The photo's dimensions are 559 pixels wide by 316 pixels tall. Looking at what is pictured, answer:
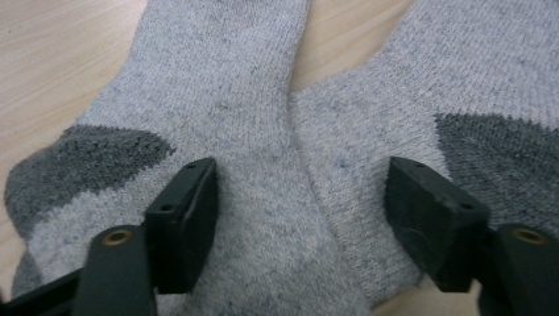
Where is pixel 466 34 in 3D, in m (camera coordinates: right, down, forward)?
(0.080, -0.053, 0.122)

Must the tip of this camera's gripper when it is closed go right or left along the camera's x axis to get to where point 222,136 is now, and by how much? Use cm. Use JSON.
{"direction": "left", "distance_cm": 3.0}

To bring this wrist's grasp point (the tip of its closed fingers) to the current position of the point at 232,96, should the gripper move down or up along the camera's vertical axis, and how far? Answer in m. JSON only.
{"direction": "up", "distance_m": 0.031}

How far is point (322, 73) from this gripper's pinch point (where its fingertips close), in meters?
0.058

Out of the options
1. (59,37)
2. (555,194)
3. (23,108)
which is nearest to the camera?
(555,194)

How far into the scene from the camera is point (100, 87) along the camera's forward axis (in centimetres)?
15.1

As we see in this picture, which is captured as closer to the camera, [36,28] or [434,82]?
[434,82]

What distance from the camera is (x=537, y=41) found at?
0.118 m

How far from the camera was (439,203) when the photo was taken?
0.224 ft

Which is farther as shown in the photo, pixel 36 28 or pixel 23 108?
pixel 36 28

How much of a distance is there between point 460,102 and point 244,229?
91 mm

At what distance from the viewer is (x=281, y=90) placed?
0.109 meters

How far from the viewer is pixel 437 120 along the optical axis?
0.103 metres

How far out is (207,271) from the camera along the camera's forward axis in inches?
3.41

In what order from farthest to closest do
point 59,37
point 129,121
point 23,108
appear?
point 59,37
point 23,108
point 129,121

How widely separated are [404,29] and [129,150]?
124 millimetres

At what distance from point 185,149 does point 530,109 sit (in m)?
0.123

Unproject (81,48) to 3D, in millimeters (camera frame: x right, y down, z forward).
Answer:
(-116, -64, 166)

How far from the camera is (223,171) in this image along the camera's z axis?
99 mm

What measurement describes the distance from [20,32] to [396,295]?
0.246 m

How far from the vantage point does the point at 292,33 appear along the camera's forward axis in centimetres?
12.6

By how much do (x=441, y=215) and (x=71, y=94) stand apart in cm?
17.7

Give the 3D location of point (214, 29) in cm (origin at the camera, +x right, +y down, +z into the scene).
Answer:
(-3.1, -6.1, 13.5)

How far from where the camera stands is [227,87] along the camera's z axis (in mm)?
114

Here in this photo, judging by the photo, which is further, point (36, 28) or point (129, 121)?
point (36, 28)

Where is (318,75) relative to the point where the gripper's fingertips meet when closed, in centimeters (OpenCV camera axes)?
(0.9, -4.8, 2.7)

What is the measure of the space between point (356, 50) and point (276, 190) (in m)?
0.092
